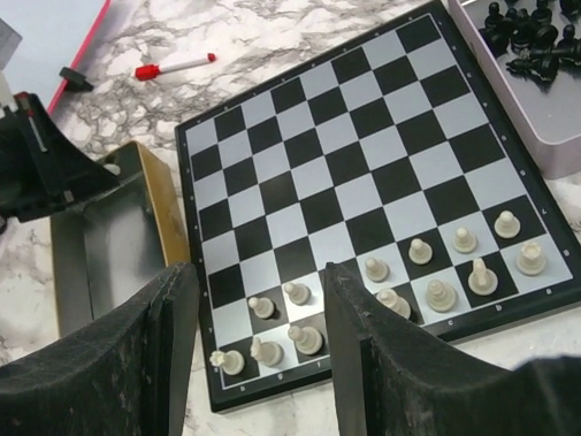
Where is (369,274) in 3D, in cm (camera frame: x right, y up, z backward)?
(5.6, -4.0, -35.9)

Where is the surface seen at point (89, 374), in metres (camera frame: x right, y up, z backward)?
(-0.028, -0.022, -0.069)

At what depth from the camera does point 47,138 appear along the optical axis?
39.8 centimetres

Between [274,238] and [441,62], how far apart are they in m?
0.200

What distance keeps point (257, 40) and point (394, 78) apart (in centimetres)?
18.1

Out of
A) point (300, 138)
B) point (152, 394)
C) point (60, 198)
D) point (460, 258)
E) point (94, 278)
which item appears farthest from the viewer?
point (94, 278)

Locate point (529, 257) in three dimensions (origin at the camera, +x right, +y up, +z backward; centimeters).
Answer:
(14.6, -2.4, -30.8)

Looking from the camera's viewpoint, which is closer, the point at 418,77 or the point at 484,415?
the point at 484,415

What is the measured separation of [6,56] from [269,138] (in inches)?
8.71

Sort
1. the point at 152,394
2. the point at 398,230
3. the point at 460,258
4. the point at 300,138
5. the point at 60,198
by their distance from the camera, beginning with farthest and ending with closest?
the point at 300,138 > the point at 60,198 > the point at 398,230 > the point at 460,258 > the point at 152,394

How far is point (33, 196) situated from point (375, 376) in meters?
0.388

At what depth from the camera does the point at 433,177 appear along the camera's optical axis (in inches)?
14.84

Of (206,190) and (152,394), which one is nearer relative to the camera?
(152,394)

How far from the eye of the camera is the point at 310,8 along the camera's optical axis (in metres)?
0.522

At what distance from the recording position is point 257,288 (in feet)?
1.313

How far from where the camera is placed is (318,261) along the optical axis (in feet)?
1.273

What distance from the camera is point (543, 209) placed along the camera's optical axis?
1.108 feet

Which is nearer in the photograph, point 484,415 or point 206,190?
point 484,415

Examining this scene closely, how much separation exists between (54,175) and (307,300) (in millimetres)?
224

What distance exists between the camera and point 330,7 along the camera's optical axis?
0.510 metres

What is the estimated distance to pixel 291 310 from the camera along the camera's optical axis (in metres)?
0.382

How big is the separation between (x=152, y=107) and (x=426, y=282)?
1.216 feet

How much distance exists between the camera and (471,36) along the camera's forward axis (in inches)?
15.30
